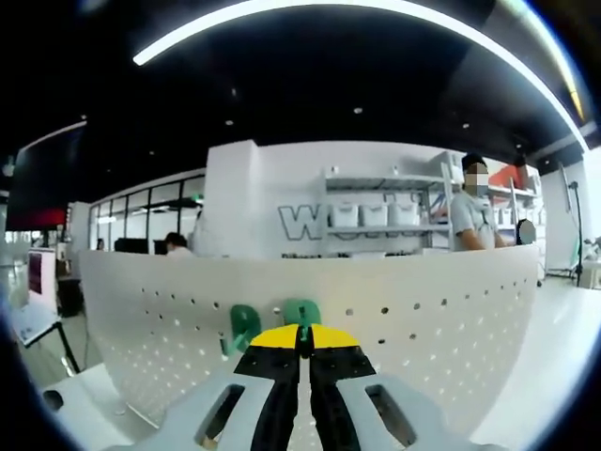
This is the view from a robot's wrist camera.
Operator: Check if the back wall at pixel (301, 223) is closer to camera than the green hook at pixel (301, 314).
Robot: nope
Operator: The surface at (339, 189) further away than the surface at (441, 326)?
Robot: yep
Operator: Guess how far the surface at (212, 169) is from the lens.
Robot: 2.58 m
Operator: How far back from the lens is the surface at (219, 218)?
Robot: 2.51 m
Operator: What's the camera's distance to the surface at (203, 351)?
Robot: 0.14 m
